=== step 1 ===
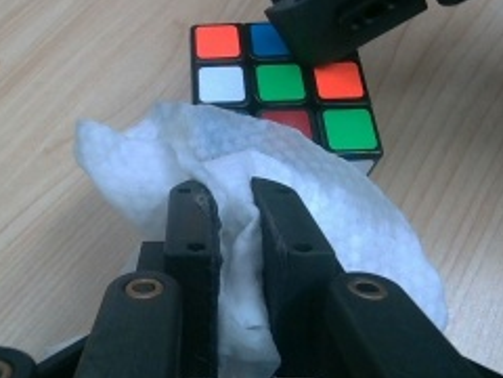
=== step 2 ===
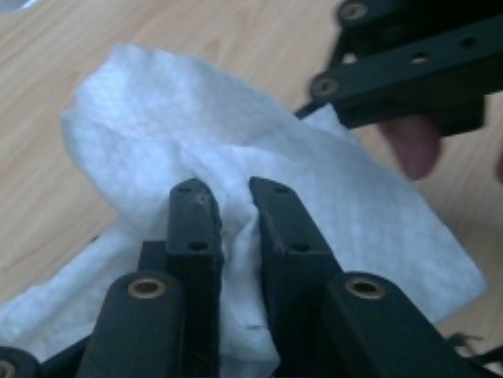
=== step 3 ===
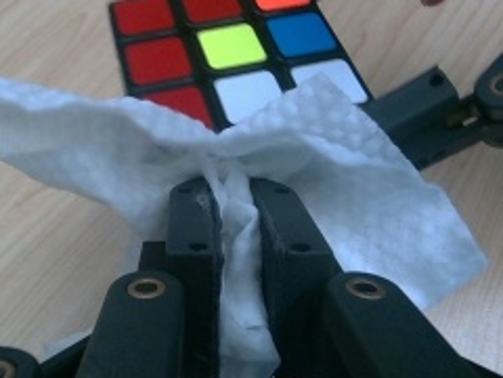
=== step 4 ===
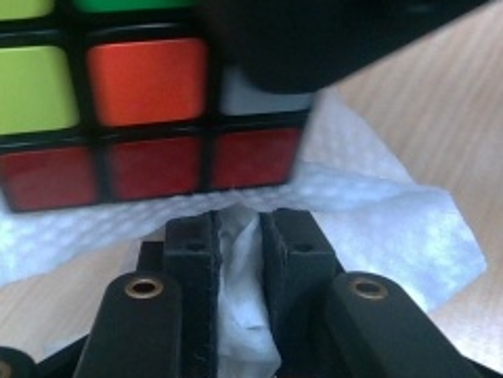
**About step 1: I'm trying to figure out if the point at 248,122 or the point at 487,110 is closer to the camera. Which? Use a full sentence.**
Of the point at 487,110 and the point at 248,122, the one nearer the lens is the point at 248,122.

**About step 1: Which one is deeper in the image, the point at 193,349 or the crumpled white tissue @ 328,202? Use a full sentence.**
Of the crumpled white tissue @ 328,202 and the point at 193,349, the one farther from the camera is the crumpled white tissue @ 328,202.

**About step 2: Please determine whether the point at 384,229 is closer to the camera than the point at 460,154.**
Yes.

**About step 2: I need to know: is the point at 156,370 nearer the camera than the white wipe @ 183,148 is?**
Yes.

